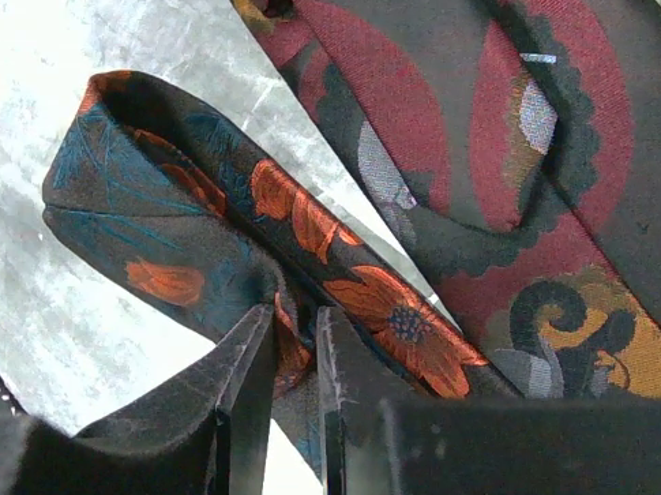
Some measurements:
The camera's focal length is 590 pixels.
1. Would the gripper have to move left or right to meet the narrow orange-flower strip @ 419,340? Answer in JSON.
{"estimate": "right"}
